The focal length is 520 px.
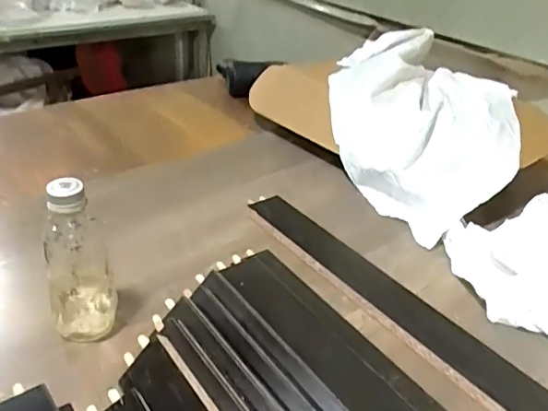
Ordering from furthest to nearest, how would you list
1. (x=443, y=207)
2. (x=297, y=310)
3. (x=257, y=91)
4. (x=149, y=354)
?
(x=257, y=91)
(x=443, y=207)
(x=297, y=310)
(x=149, y=354)

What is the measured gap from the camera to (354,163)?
0.754m

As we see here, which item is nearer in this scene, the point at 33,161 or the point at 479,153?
the point at 479,153

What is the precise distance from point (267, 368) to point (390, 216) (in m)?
0.348

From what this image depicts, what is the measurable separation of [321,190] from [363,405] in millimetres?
370

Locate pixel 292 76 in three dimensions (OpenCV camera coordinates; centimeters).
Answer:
(3.3, -22.8, 91.2)

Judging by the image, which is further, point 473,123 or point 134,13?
point 134,13

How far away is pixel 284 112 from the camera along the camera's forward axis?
0.971m

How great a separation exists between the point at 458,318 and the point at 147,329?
33.7 centimetres

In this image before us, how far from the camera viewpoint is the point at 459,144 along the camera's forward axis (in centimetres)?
69.8

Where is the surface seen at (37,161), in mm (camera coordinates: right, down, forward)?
(-472, -87, 1034)

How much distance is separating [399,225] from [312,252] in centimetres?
14.6

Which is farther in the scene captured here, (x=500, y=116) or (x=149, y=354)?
(x=500, y=116)

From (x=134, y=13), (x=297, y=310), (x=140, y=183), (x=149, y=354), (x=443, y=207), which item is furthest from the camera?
(x=134, y=13)

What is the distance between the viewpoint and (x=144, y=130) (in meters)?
1.036

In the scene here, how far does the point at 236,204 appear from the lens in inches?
28.11

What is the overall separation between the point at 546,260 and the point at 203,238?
406 millimetres

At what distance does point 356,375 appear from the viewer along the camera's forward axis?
45.9 cm

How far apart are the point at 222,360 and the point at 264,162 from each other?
0.435 meters

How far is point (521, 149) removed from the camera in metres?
0.718

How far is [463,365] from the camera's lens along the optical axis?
1.623 feet

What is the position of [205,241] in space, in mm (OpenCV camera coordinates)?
(-87, 46, 656)

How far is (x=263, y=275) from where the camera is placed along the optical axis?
21.92 inches
